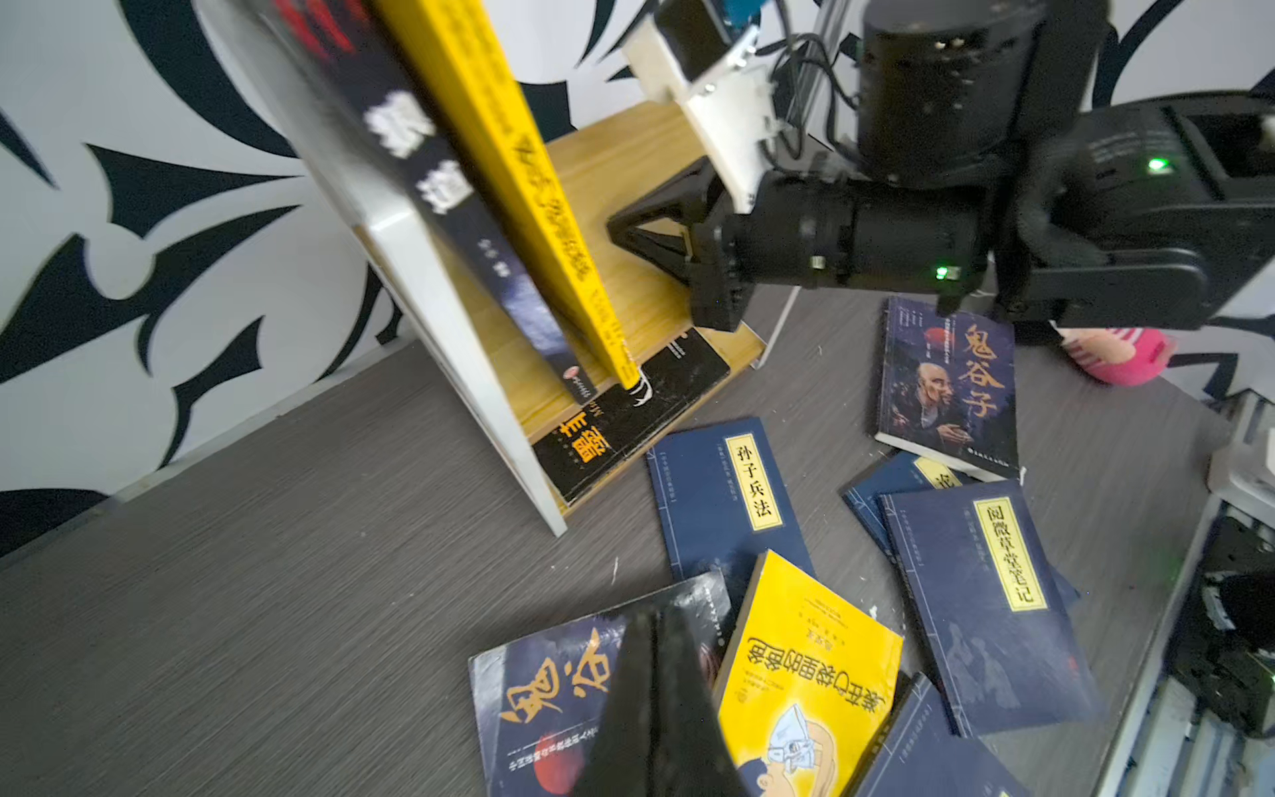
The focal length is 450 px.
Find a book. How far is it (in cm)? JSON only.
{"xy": [803, 693], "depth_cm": 35.8}
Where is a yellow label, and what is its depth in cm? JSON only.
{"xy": [998, 519], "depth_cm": 42.8}
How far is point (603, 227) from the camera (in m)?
0.332
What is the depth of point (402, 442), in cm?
46.1
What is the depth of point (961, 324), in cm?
57.1
